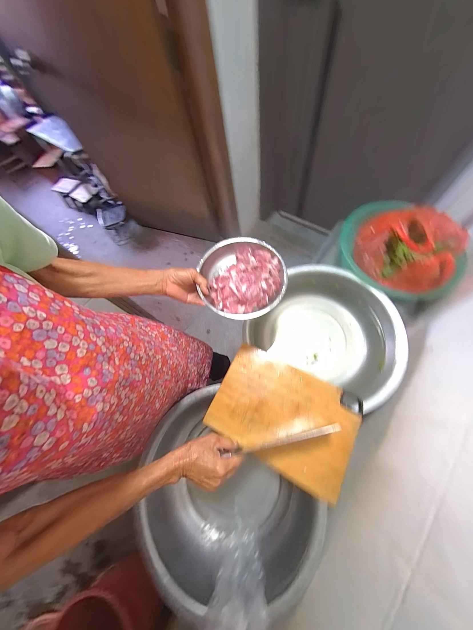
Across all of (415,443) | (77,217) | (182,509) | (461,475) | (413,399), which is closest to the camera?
(461,475)

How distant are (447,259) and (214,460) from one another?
0.675 metres

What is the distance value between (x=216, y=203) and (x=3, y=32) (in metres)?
1.004

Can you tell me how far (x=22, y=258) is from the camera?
0.234m

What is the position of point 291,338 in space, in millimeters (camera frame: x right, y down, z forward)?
(184, 79, 682)

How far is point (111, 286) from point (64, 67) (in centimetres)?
108.8

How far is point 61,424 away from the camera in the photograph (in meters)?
0.166

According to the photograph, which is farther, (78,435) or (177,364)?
(177,364)

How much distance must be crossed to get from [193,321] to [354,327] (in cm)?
96.6

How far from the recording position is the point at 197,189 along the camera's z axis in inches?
52.28

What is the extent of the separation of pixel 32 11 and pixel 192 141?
593mm

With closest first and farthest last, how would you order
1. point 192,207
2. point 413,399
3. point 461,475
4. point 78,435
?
1. point 78,435
2. point 461,475
3. point 413,399
4. point 192,207

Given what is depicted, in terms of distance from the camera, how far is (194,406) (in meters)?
0.634

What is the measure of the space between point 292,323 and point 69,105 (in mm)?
1361

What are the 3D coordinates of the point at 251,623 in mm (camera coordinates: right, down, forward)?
(27, 561, 369)

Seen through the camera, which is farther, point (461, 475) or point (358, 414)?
point (358, 414)

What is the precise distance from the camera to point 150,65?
2.424ft

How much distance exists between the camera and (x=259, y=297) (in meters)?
0.458

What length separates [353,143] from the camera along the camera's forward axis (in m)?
1.194

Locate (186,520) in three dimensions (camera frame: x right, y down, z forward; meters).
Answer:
(-0.129, 0.527, 0.520)

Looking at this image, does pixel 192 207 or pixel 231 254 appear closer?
pixel 231 254

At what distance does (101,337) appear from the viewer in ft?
0.822

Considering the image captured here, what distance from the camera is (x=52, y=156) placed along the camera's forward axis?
1.657 m
